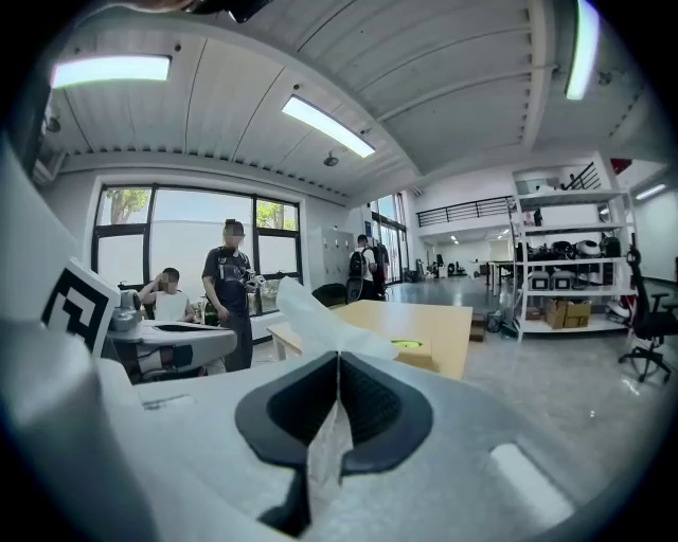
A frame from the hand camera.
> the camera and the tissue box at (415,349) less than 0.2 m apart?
No.
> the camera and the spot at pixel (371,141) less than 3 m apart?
Yes.
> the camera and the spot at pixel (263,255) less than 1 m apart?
No.
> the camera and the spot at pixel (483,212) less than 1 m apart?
No.
